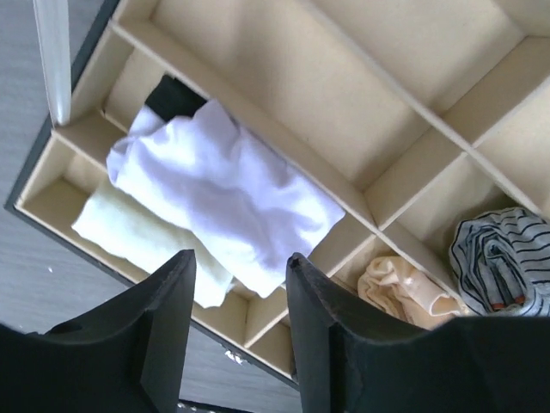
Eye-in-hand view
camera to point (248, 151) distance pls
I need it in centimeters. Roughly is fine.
18 centimeters
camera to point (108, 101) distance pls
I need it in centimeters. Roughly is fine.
21 centimeters
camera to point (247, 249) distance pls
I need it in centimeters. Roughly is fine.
18 centimeters
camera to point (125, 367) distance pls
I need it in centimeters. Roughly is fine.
6 centimeters
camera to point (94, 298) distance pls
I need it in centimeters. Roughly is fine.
29 centimeters
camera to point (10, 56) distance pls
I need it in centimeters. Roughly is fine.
21 centimeters
